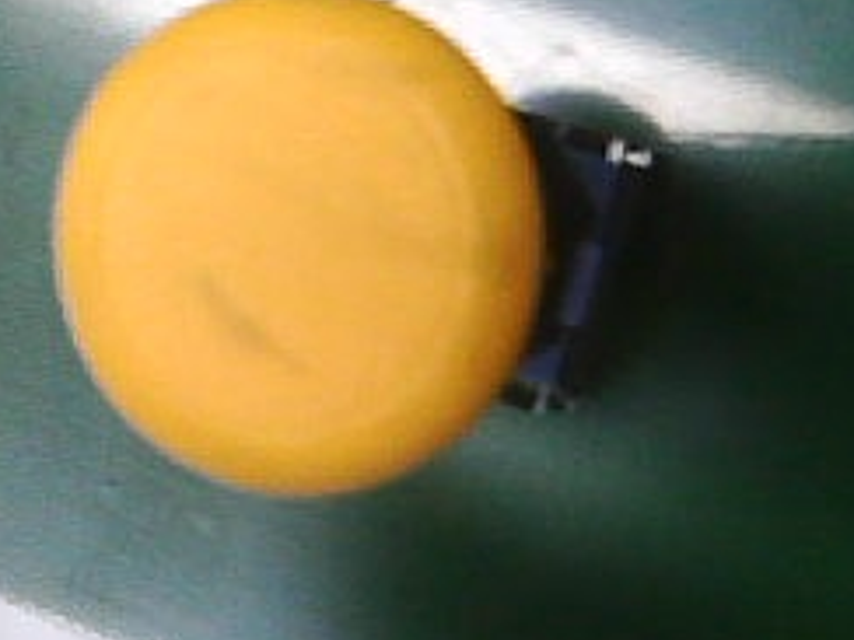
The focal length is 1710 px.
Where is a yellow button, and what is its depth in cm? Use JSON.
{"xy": [295, 229], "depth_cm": 12.7}
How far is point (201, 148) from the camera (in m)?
0.129
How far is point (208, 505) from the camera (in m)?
0.205
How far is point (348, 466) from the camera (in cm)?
12.7
